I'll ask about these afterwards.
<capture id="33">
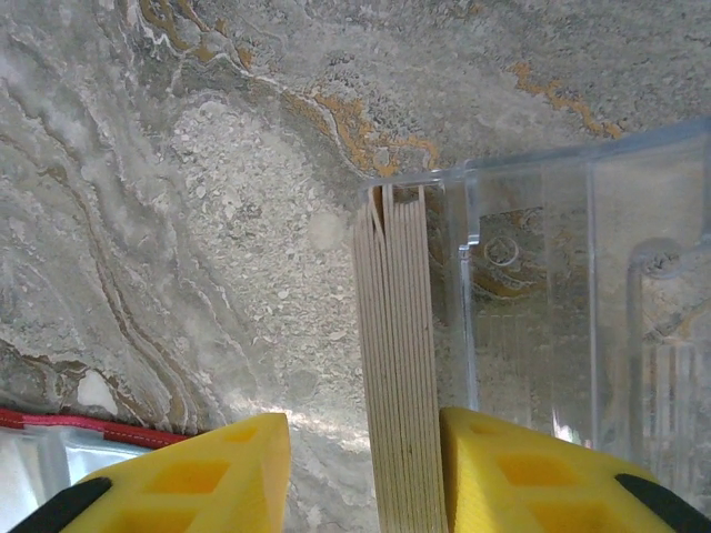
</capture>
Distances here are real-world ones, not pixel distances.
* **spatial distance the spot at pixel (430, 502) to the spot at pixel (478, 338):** 0.057 m
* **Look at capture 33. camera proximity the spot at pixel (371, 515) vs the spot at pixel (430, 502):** the spot at pixel (430, 502)
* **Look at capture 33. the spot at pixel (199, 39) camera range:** 0.140 m
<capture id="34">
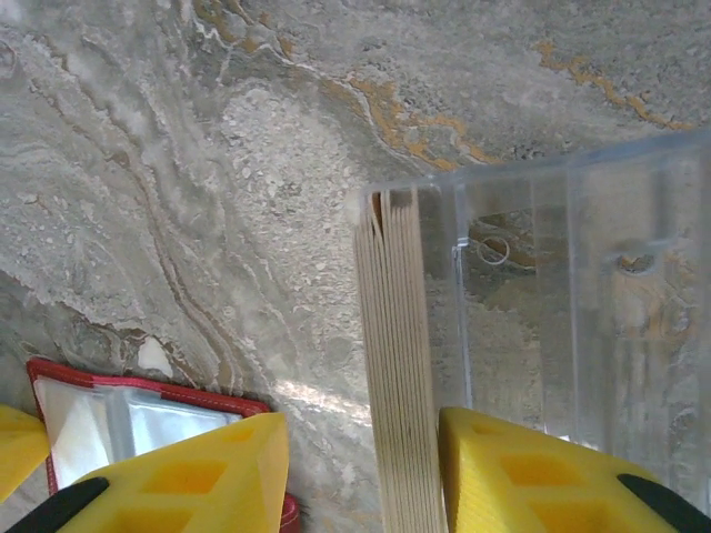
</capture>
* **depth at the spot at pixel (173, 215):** 0.182 m
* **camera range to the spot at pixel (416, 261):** 0.082 m
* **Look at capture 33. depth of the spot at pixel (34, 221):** 0.175 m
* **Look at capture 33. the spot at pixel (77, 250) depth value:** 0.171 m
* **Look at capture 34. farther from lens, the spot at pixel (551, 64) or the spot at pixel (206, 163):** the spot at pixel (206, 163)
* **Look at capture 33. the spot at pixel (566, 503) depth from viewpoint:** 0.058 m
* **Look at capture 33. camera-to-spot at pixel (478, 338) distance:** 0.129 m
